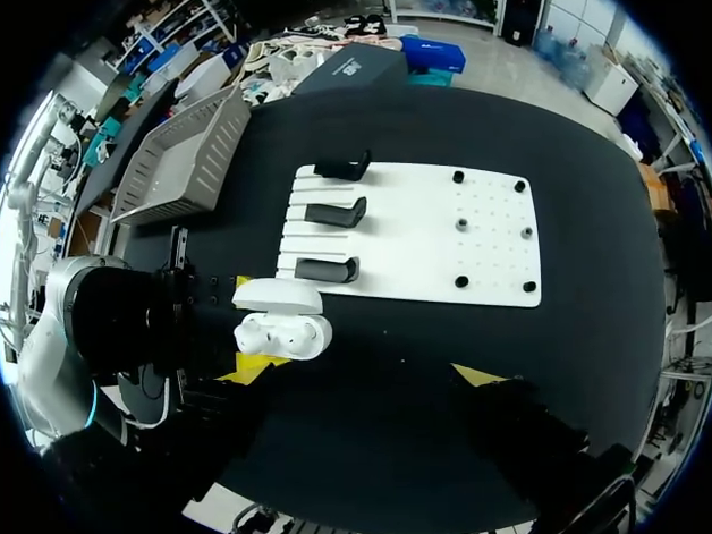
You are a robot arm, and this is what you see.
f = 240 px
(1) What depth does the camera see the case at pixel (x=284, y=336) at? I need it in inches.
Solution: approx. 4.4 inches
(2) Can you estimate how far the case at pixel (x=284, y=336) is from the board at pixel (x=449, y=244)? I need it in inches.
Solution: approx. 7.5 inches
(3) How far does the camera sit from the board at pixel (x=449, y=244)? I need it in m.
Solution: approx. 0.235 metres
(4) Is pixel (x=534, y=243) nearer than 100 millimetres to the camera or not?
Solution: no
